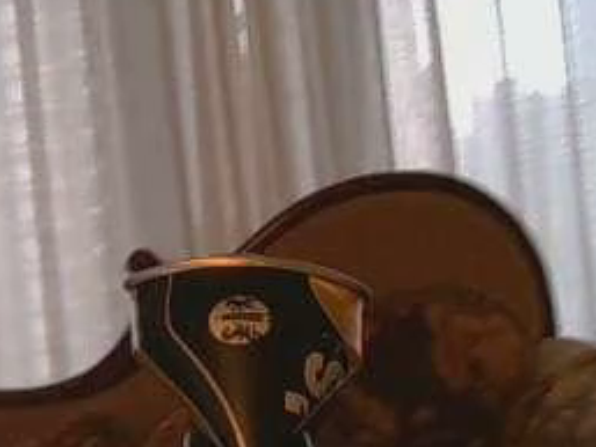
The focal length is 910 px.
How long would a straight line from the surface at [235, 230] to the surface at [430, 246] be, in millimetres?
757 mm
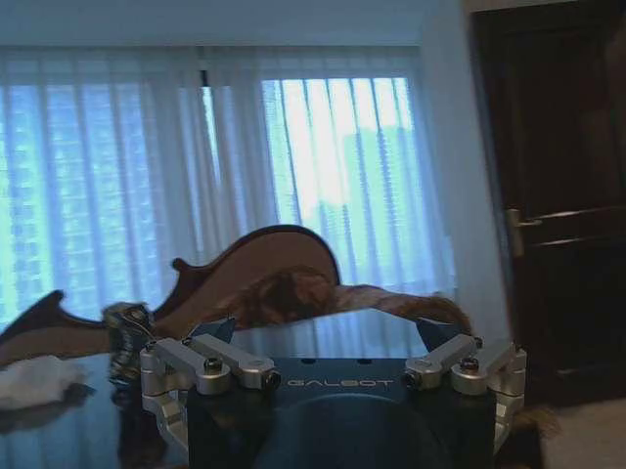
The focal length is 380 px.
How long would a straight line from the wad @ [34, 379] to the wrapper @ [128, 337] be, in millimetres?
130 mm
